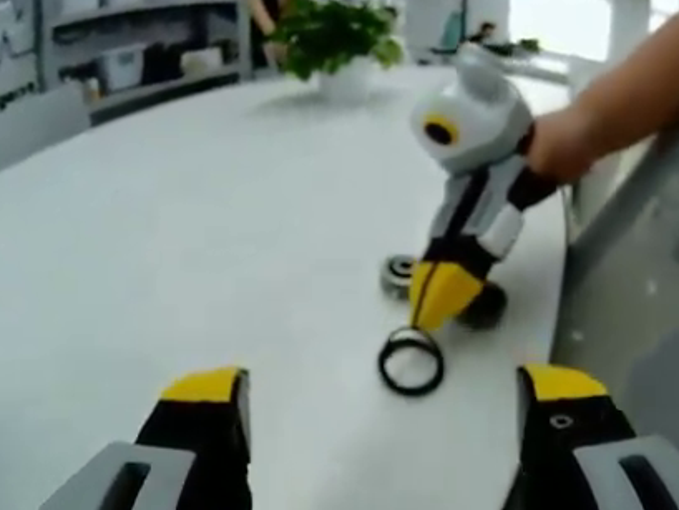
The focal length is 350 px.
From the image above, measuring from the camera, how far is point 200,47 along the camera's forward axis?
7.842 feet

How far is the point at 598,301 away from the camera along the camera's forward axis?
0.873 ft

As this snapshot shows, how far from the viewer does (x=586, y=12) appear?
297.4 cm

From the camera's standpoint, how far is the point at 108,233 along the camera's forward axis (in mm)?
384

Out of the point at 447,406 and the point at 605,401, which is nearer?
the point at 605,401

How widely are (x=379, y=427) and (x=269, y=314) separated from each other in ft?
0.420

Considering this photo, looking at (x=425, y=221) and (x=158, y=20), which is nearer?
(x=425, y=221)

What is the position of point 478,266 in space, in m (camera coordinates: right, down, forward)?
(0.089, 0.009, 0.215)

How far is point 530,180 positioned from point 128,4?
2.302m

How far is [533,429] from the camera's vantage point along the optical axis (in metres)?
0.080

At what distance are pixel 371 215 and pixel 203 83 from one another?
2757 mm

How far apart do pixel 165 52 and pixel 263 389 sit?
8.074ft

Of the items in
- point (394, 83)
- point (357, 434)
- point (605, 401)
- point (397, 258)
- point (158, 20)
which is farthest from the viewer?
point (158, 20)

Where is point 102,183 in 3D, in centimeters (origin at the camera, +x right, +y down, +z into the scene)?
(-42.2, -10.7, 51.1)

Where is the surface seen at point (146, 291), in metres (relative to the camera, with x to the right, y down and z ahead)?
(-0.184, 0.040, 0.301)

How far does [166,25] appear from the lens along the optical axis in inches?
81.97

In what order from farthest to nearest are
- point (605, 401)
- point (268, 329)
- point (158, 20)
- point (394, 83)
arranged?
point (158, 20) → point (394, 83) → point (268, 329) → point (605, 401)

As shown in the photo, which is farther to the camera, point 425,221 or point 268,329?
point 425,221

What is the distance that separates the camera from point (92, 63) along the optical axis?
178.8 centimetres

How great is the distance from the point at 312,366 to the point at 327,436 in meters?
0.056

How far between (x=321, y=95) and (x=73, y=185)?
727mm

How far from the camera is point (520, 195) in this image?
205mm

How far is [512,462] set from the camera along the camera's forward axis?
0.168m
